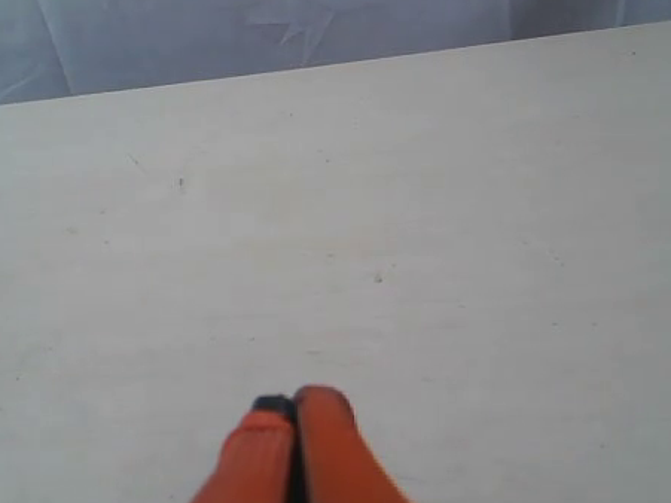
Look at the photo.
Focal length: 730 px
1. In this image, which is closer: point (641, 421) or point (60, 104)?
Should be point (641, 421).
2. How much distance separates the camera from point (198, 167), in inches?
Maybe 21.4 inches.
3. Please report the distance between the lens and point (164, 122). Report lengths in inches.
Somewhere near 24.0 inches.
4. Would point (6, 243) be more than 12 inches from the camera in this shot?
yes
